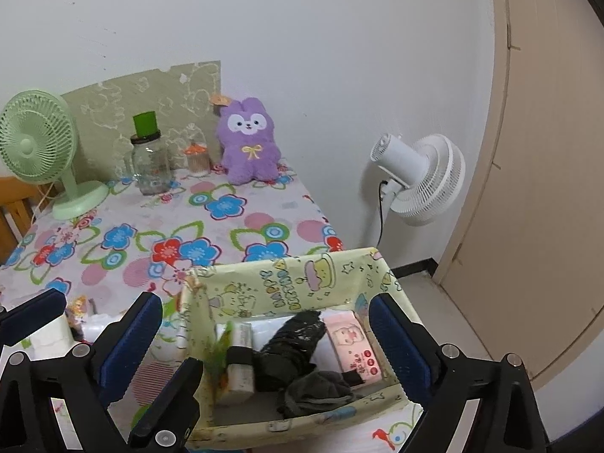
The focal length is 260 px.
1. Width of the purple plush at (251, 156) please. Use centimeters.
12.0 cm
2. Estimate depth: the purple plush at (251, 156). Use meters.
0.565 m
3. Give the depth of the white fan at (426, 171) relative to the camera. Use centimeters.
60.8 cm
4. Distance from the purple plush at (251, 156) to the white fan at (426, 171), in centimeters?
47.3 cm
